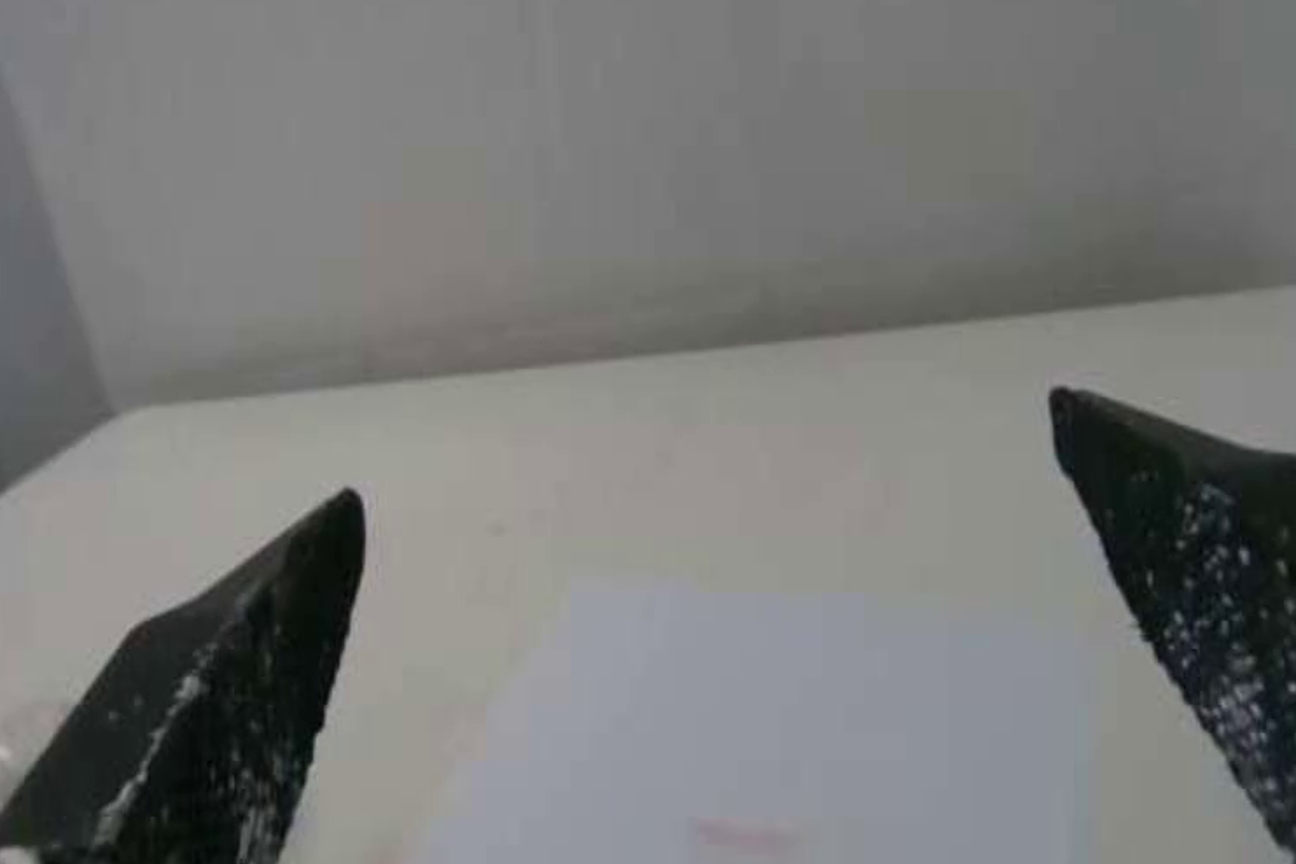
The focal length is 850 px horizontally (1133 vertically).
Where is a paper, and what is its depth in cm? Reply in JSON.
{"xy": [716, 775], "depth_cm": 28.9}
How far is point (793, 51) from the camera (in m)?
0.505
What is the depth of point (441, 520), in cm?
46.3
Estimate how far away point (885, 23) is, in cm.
48.2
